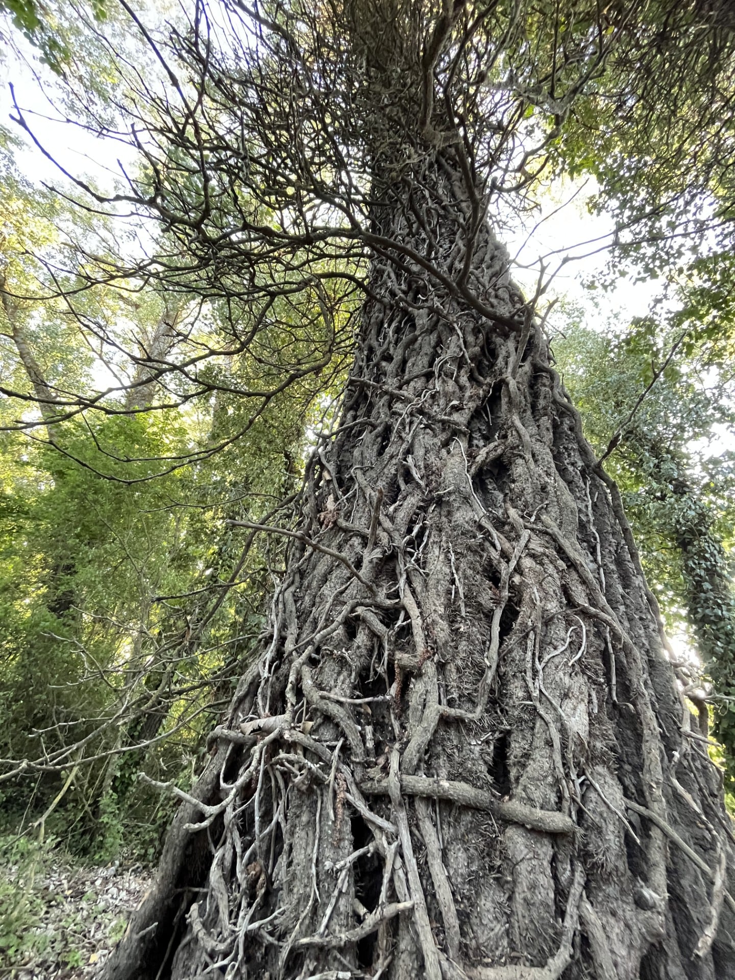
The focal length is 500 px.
The aerial root seen at 478,802 — how wide is it in reality? Reply in plain English.
About 3.7cm, judging by the image.
Depth to the aerial root seen at 478,802, please. Reply in plain English.
It's about 103.2cm away.
length the aerial root seen at 478,802 please
Reply in plain English.
45.0cm end to end.
